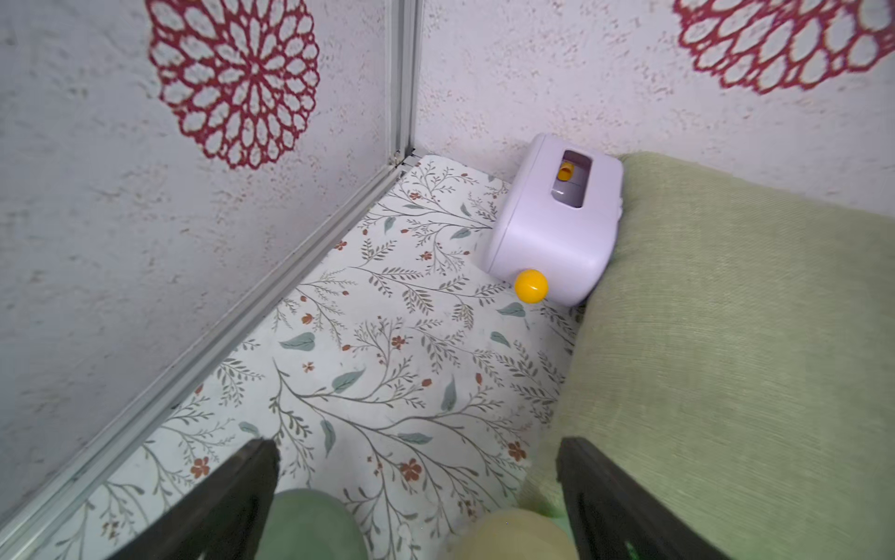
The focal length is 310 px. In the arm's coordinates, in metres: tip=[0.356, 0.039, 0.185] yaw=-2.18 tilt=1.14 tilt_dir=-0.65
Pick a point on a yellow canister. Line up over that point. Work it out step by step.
Yellow canister: at (513, 538)
Going straight down, the gripper lands at: (403, 505)
Error right in the picture ≈ 0.053 m
Error up in the picture ≈ -0.019 m
Picture right, in the arm's axes = (cos(yaw), sin(yaw)) = (cos(-2.18), sin(-2.18)) = (-0.572, -0.820)
Picture up, in the arm's axes = (-sin(yaw), cos(yaw)) = (0.820, -0.572)
Move = error right * picture right + error up * picture up = 0.053 * (-0.572, -0.820) + (-0.019) * (0.820, -0.572) = (-0.046, -0.033) m
Target = tip + move = (0.356, 0.039) + (-0.046, -0.033) = (0.310, 0.006) m
Distance to move = sqrt((-0.046)^2 + (-0.033)^2) = 0.057 m
Lined up already (within 0.02 m)? 0.057 >= 0.02, so no
